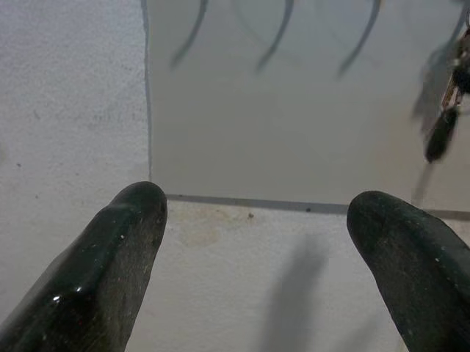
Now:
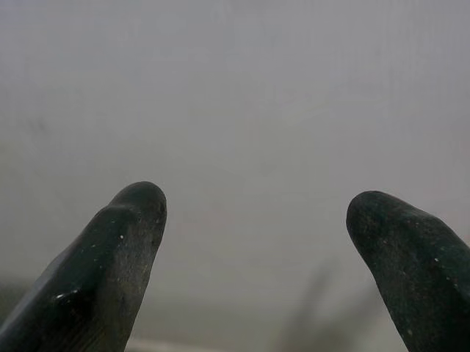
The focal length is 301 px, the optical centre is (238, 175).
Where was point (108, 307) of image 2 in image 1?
on the gripper
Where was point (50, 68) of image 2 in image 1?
[19, 267]
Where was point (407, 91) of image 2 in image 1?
[312, 302]
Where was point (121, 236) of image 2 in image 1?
on the gripper
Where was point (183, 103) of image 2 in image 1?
hidden
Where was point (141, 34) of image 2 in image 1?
hidden
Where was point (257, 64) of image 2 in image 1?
[199, 279]
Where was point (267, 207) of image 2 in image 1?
out of view
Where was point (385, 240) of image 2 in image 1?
on the gripper
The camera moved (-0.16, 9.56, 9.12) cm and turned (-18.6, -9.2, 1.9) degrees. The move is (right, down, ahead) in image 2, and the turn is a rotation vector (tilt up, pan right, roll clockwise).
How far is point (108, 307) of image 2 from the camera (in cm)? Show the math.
Same point in image 1: it moves with the camera, so can't triangulate
Depth ≈ 6.2 cm
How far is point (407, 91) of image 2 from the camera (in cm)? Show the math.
Same point in image 1: (312, 302)
Lens distortion: small
With the camera's turn undone = (312, 302) rotated by (18.6, 9.2, -1.9) degrees = (361, 198)
Shift in y = 198 - 91 = 107 px
Pixels from centre = 198 - 175 = 23 px
Depth = (focal length · move down - pixels from centre · move ahead) / shift = (301 · 9.56 - 23 · 9.12) / 107 = (2877.56 - 209.76) / 107 = 2667.8 / 107 = 24.9 cm
